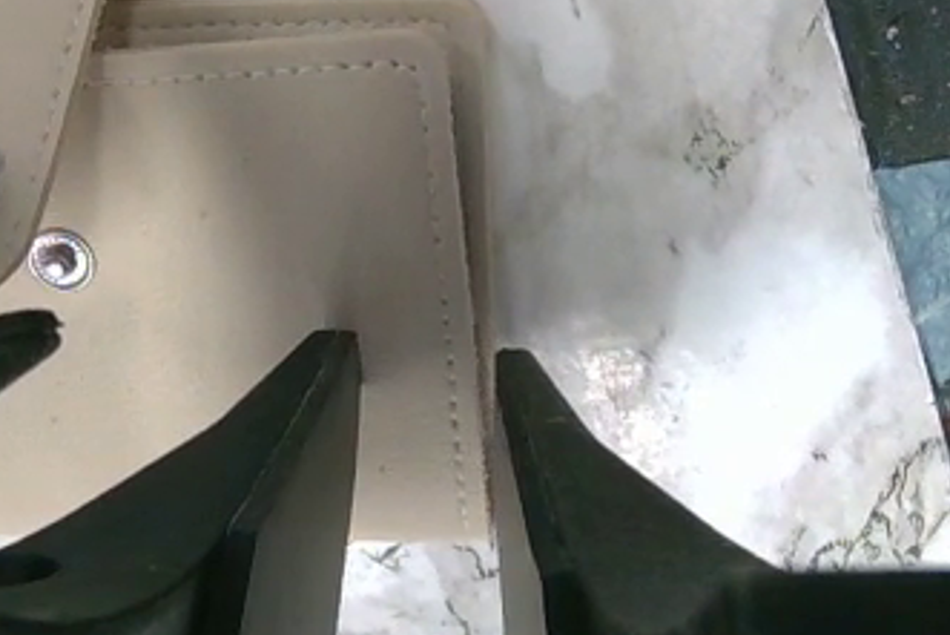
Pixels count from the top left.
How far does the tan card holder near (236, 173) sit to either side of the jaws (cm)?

2.2 cm left

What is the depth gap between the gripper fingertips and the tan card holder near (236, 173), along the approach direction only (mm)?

15 mm

